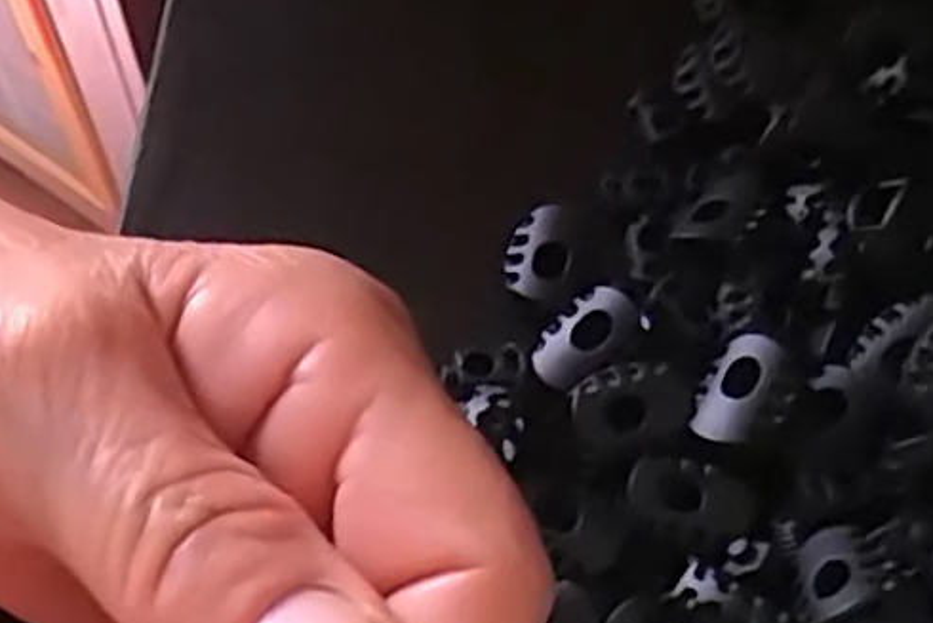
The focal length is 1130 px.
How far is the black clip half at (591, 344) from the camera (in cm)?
20.7
